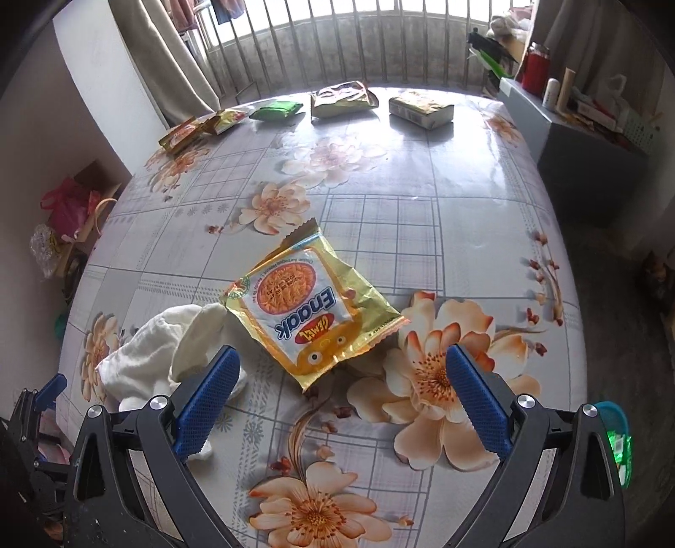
the spot at (267, 271) range from camera - 17.6 cm.
yellow snack wrapper position in the image - (310, 308)
counter position in the image - (464, 236)
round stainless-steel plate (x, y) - Not found.
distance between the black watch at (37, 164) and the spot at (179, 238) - Black watch not found.
the spot at (532, 256) camera depth - 16.6 cm.
